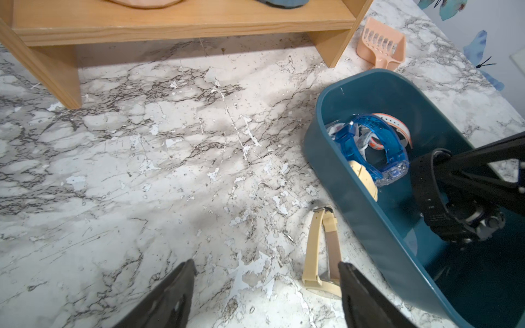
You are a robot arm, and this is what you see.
Measure the sideways offset of the beige watch seen at (318, 249) from the jaws.
[A] 4.9 cm right
[B] 4.9 cm left
[A]
Measure the sideways offset of the black watch seen at (426, 195) from the jaws.
[A] 15.1 cm right
[B] 15.1 cm left
[A]
Can you tell how far the beige watch seen at (318, 249) is from the camera?
[A] 5.8 cm
[B] 9.9 cm
[C] 16.9 cm
[D] 28.8 cm
[C]
